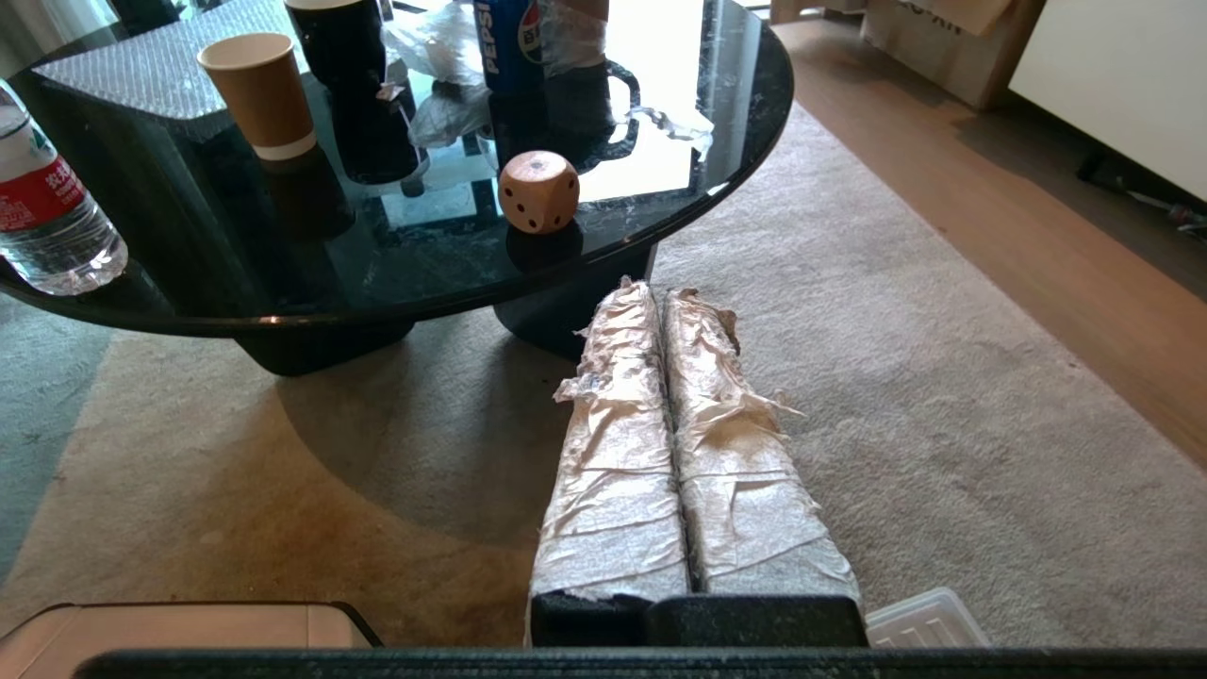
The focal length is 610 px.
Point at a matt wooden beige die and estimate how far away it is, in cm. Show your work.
Position in the image: (538, 180)
Edge pixels: (538, 151), (538, 233)
Span in the image = 233 − 151 = 82 px
True span ≈ 6.7 cm
Depth = focal length × true span / span in the image = 610 × 6.7 / 82 = 49.8 cm
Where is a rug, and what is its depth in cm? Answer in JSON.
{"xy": [345, 484], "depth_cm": 85.4}
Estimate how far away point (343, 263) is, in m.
0.483
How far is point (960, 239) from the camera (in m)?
1.214
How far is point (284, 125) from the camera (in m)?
0.578
